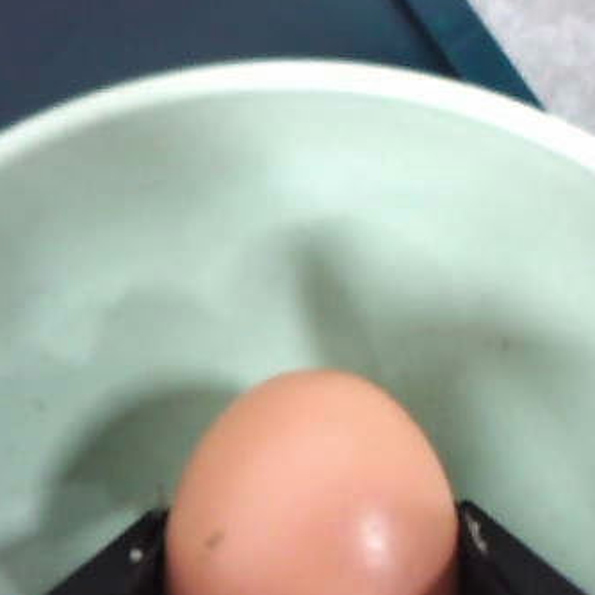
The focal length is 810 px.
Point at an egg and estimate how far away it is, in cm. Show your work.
Pixel: (314, 528)
Endpoints: (166, 567), (455, 567)
Size in the image = 455 − 166 = 289 px
True size ≈ 3.9 cm
Distance from the camera = focal length × true size ÷ size in the image = 810 × 3.9 ÷ 289 = 10.9 cm
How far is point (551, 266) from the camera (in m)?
0.107
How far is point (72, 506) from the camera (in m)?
0.139
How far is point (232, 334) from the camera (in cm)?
13.6
